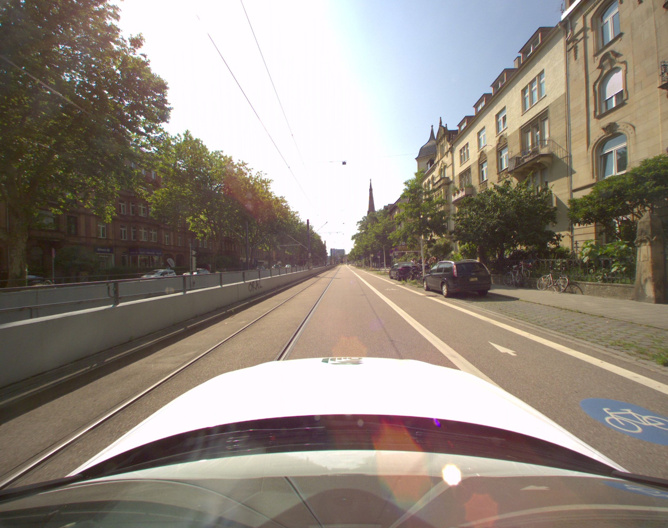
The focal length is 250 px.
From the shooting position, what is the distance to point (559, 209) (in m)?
16.7

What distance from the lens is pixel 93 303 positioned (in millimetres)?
11984

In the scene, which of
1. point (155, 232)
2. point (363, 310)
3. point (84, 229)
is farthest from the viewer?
point (155, 232)

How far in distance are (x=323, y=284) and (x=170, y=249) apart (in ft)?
136

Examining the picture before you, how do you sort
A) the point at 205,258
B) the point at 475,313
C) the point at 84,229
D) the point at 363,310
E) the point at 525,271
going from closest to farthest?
the point at 475,313
the point at 363,310
the point at 525,271
the point at 84,229
the point at 205,258

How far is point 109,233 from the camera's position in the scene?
34405mm

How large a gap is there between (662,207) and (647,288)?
790cm

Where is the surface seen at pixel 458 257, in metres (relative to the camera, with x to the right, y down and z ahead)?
(9.36, -0.40, 19.55)

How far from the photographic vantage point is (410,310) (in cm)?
789

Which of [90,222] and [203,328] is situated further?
[90,222]

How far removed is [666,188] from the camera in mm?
9580

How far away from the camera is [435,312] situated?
7.55m

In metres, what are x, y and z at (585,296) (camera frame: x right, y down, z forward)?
(8.58, 1.15, 8.68)

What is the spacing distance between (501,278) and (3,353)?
17.0 meters

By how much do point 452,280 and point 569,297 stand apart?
3673mm

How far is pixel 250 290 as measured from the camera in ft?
36.2

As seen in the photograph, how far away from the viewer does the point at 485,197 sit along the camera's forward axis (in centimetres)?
1365

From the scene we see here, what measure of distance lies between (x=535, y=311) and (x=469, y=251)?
36.2ft

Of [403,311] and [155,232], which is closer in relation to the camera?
[403,311]

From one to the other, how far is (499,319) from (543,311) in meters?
1.73

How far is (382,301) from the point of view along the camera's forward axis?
9.92 meters

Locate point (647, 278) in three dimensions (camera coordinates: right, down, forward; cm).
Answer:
(878, 44, 711)

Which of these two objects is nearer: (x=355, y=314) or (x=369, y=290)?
(x=355, y=314)
